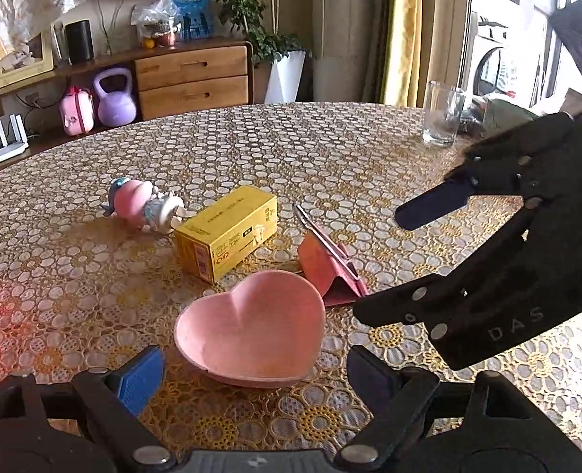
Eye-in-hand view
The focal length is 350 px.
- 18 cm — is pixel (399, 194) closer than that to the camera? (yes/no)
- No
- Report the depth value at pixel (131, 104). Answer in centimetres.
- 135.9 cm
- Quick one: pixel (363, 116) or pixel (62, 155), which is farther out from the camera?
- Pixel (363, 116)
